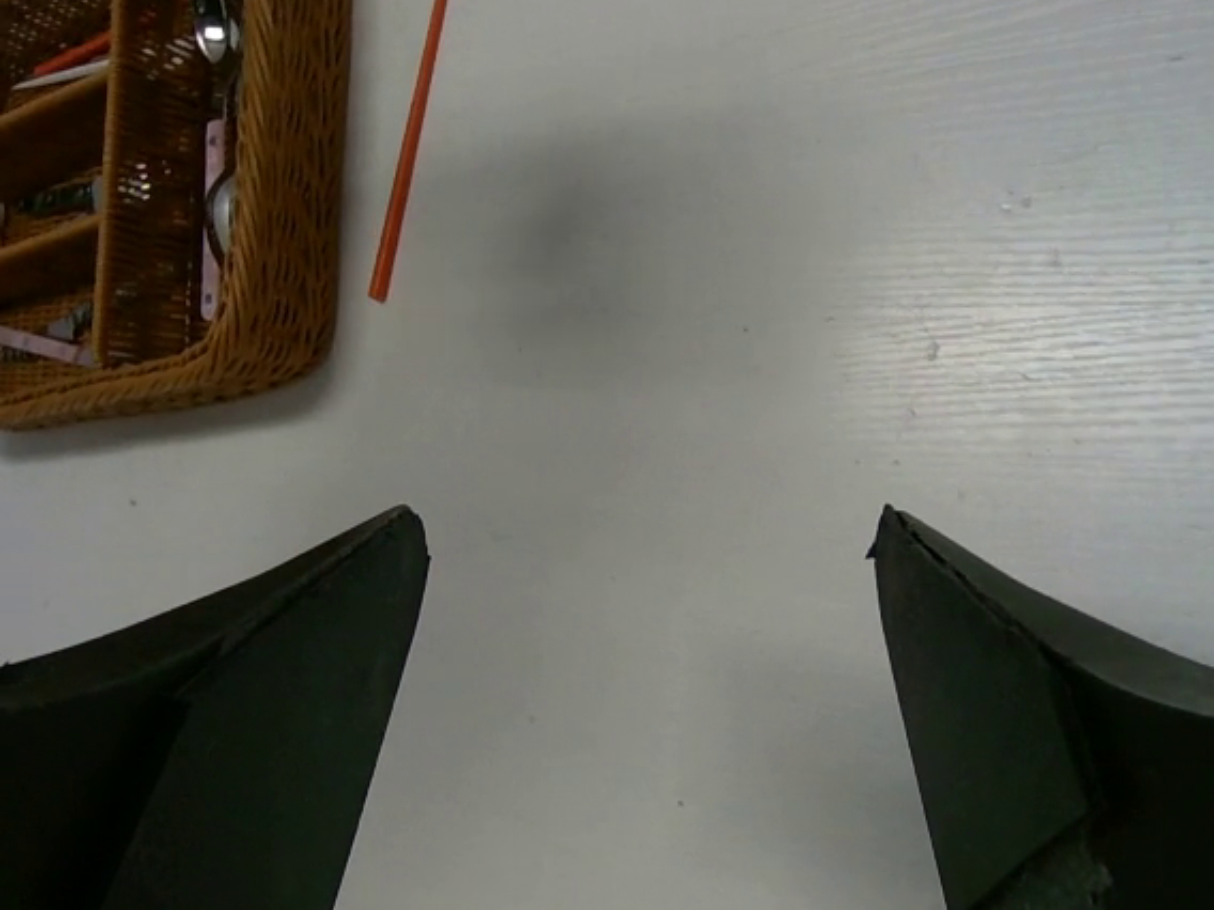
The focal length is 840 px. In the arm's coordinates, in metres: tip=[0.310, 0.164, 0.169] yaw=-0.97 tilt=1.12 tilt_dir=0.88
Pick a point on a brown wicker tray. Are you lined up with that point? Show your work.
Brown wicker tray: pixel (150, 366)
Going straight down, the gripper lands at: (897, 550)
Error right in the picture ≈ -0.346 m
Error up in the picture ≈ 0.091 m
Picture right, in the arm's axes = (cos(yaw), sin(yaw)) = (cos(-0.97), sin(-0.97)) = (0.565, -0.825)
Picture up, in the arm's axes = (-sin(yaw), cos(yaw)) = (0.825, 0.565)
Move = error right · picture right + error up · picture up = -0.346 · (0.565, -0.825) + 0.091 · (0.825, 0.565) = (-0.120, 0.337) m
Target = tip + move = (0.310, 0.164) + (-0.120, 0.337) = (0.190, 0.501) m
Length of the move = √((-0.120)² + 0.337²) = 0.358 m
Lined up (within 0.02 m)? 0.358 ≥ 0.02, so no
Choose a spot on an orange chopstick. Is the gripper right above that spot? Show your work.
Orange chopstick: pixel (381, 274)
Going straight down, the gripper lands at: (897, 550)
Error right in the picture ≈ -0.251 m
Error up in the picture ≈ 0.138 m
Picture right, in the arm's axes = (cos(yaw), sin(yaw)) = (cos(-0.97), sin(-0.97)) = (0.565, -0.825)
Picture up, in the arm's axes = (-sin(yaw), cos(yaw)) = (0.825, 0.565)
Move = error right · picture right + error up · picture up = -0.251 · (0.565, -0.825) + 0.138 · (0.825, 0.565) = (-0.028, 0.285) m
Target = tip + move = (0.310, 0.164) + (-0.028, 0.285) = (0.282, 0.449) m
Length of the move = √((-0.028)² + 0.285²) = 0.286 m
Lined up (within 0.02 m)? 0.286 ≥ 0.02, so no
